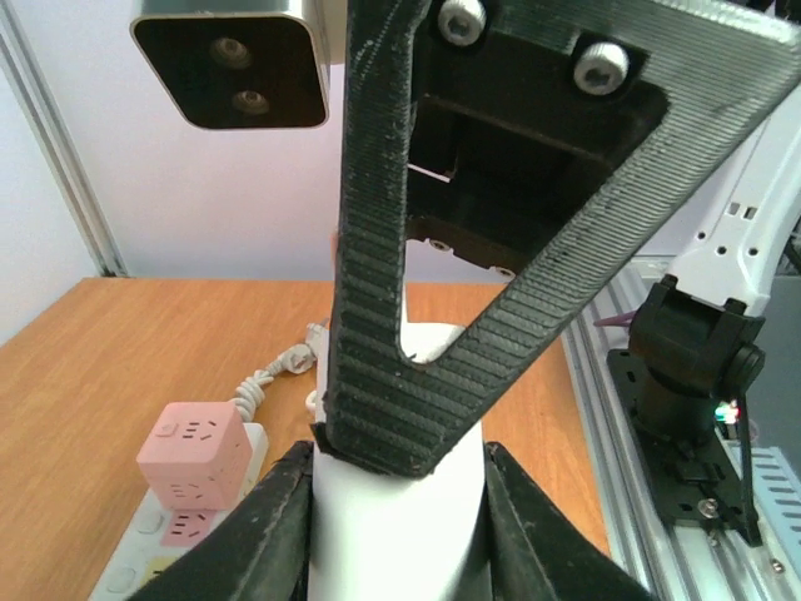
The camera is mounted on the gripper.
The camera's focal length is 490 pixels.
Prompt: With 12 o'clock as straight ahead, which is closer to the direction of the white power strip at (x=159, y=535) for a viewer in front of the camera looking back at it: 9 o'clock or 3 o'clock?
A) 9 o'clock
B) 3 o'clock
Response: B)

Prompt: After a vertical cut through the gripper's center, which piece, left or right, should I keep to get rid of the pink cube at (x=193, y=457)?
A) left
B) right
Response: B)

